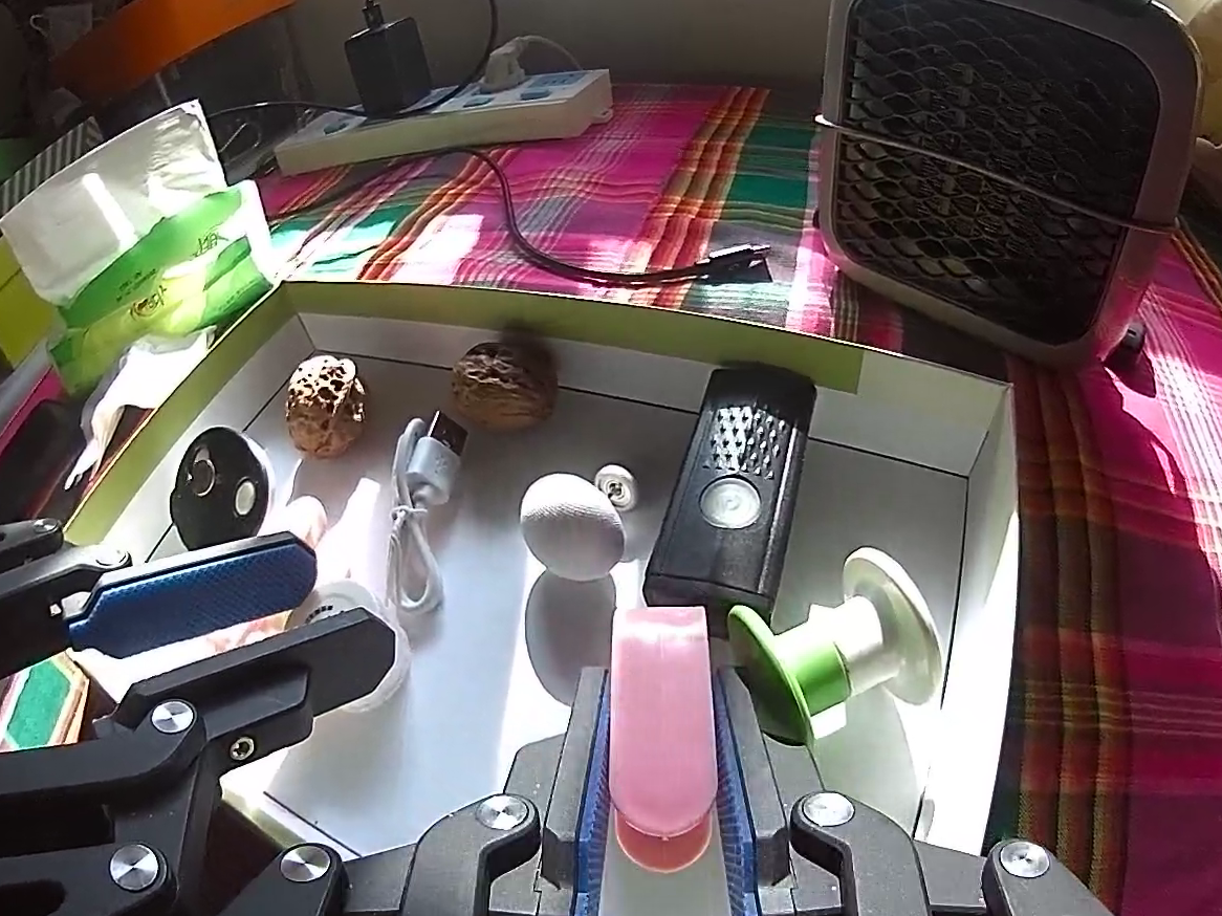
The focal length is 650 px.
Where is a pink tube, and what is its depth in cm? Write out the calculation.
Pixel: (660, 714)
Endpoints: (609, 739), (715, 739)
Span in pixels = 715 - 609 = 106 px
Physical span ~ 1.7 cm
Depth = focal length * physical span / span in pixels = 650 * 1.7 / 106 = 10.4 cm
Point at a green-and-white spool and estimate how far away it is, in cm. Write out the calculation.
Pixel: (828, 651)
Endpoints: (750, 691), (928, 610)
Span in pixels = sqrt((928 - 750)**2 + (691 - 610)**2) = 196 px
Physical span ~ 3.5 cm
Depth = focal length * physical span / span in pixels = 650 * 3.5 / 196 = 11.6 cm
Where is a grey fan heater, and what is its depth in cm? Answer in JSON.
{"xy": [1006, 169], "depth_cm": 14.1}
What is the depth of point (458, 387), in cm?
16.8
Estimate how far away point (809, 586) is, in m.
0.15
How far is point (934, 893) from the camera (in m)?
0.06
